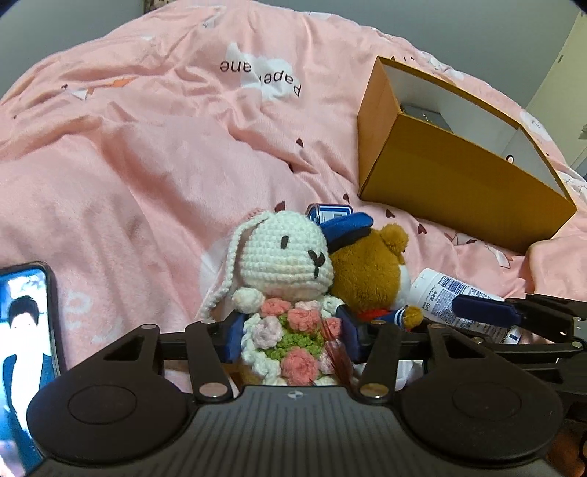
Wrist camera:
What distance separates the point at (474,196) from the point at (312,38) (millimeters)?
390 mm
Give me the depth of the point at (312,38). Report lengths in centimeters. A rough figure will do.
39 cm
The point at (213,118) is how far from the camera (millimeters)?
272 mm
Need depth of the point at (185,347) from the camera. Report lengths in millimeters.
84 mm
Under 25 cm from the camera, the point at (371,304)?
yes
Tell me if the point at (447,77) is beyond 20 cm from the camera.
yes
